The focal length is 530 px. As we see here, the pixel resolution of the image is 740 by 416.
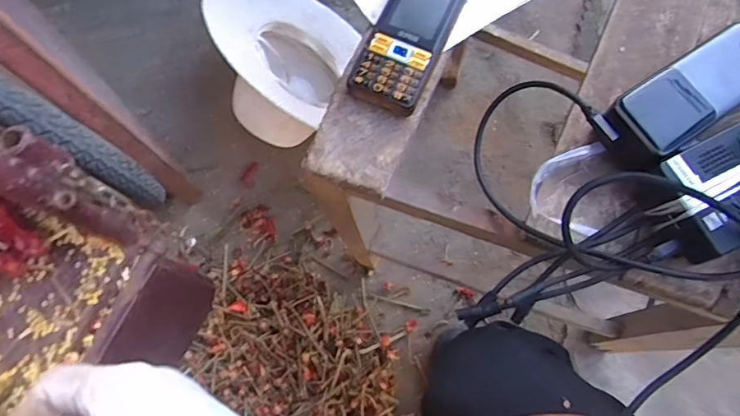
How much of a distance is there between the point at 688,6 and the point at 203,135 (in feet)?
2.430

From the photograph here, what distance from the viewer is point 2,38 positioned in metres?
0.455

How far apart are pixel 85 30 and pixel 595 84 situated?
886 mm

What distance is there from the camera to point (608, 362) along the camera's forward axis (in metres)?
0.750

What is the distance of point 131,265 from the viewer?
0.454 meters

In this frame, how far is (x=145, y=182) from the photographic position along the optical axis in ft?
2.036

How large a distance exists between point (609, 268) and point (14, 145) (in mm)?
373

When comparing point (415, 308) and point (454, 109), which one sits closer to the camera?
point (415, 308)

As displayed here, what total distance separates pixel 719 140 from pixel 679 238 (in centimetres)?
7.1

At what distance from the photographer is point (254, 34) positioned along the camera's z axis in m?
0.772

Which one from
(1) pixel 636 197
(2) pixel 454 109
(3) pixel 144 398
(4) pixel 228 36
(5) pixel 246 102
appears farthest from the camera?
(2) pixel 454 109

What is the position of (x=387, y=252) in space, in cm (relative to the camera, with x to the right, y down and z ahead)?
(2.3, 5.8, 69.4)

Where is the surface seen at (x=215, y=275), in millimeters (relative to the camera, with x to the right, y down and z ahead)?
(-233, 101, 817)

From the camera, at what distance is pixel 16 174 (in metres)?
0.314

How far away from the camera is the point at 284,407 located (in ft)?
2.327

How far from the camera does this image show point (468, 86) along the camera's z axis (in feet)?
2.942

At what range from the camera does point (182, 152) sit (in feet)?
2.955

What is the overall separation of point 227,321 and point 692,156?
61.6cm

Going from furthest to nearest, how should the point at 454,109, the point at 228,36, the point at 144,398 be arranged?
the point at 454,109, the point at 228,36, the point at 144,398

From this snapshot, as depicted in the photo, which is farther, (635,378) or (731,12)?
(635,378)

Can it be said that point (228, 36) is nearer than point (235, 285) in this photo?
Yes

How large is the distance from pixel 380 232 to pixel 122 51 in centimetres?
59.9

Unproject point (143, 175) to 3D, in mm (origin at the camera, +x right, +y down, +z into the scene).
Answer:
(-256, -37, 613)
